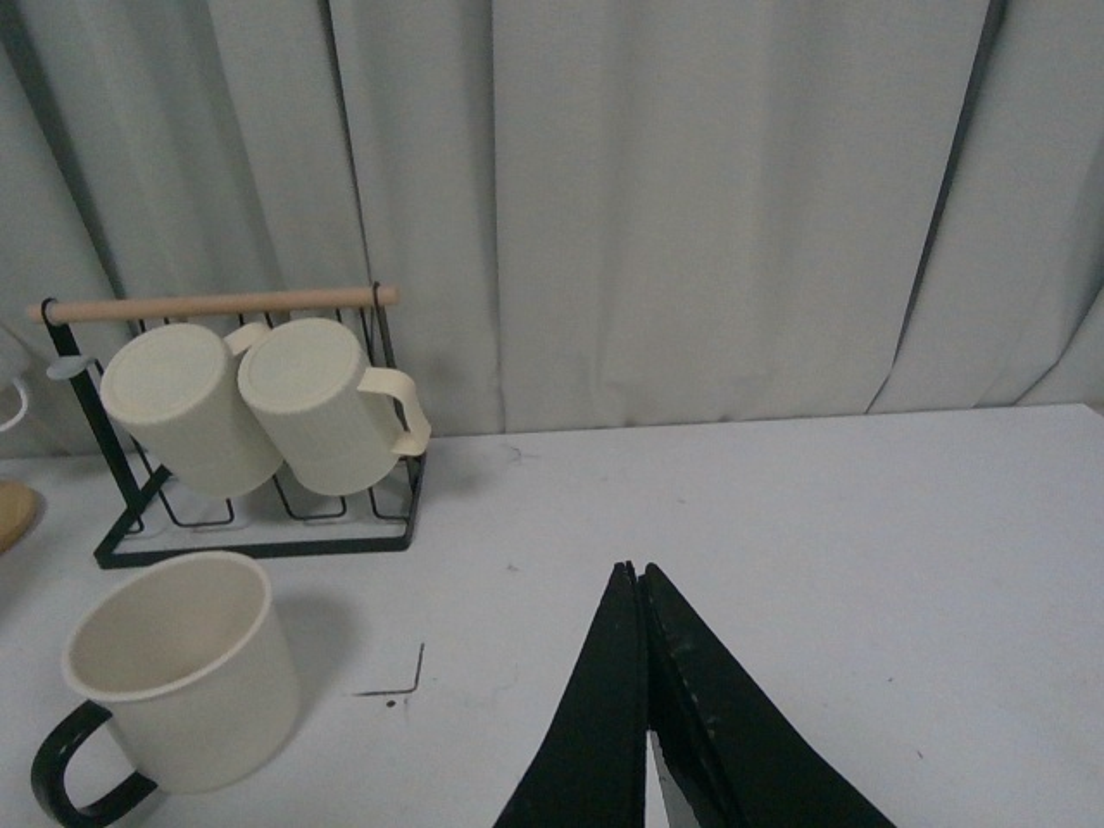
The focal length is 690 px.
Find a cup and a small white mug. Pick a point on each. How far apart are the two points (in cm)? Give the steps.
Cup: pixel (178, 659), depth ≈ 38.7 cm
Small white mug: pixel (166, 388), depth ≈ 39.9 cm
Gap in the image plane ≈ 15.5 cm
Depth gap = 39.9 - 38.7 = 1.2 cm
Distance = √(gap in the image plane² + depth gap²) = √(15.5² + 1.2²) = 15.5 cm
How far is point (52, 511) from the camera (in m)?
0.550
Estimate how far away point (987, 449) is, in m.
0.594
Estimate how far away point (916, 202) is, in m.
0.505
